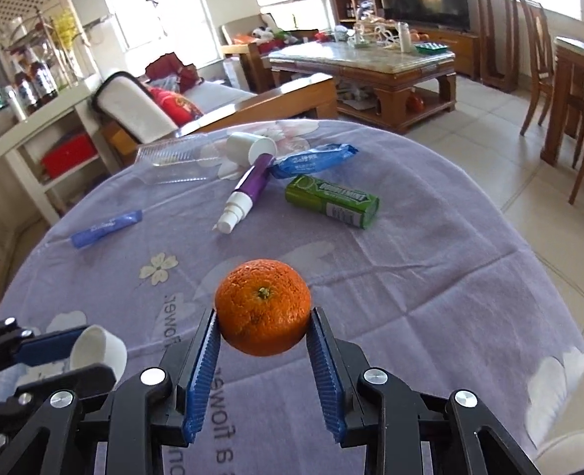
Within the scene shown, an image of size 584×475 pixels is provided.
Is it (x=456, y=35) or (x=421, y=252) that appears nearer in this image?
(x=421, y=252)

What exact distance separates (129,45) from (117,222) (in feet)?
11.37

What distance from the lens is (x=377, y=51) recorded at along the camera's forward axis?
6.094 ft

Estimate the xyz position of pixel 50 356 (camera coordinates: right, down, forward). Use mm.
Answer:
(-144, 72, 134)

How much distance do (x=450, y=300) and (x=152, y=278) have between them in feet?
0.78

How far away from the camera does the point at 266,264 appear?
122 mm

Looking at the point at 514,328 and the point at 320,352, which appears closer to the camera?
the point at 320,352

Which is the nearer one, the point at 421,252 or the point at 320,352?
the point at 320,352

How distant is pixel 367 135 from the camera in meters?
0.35

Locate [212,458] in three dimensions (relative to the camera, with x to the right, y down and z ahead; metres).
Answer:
(-0.040, 0.122, 0.135)

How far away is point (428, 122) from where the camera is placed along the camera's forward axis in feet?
6.14

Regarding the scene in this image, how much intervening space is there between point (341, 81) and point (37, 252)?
2322 mm

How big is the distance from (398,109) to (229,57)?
7.447 ft

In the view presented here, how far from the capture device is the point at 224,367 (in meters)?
0.18

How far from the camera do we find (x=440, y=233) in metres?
0.22

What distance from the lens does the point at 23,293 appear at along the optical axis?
0.860ft

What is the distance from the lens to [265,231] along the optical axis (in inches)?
10.46

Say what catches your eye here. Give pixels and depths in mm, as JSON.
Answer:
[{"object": "orange", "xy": [262, 307], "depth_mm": 109}]
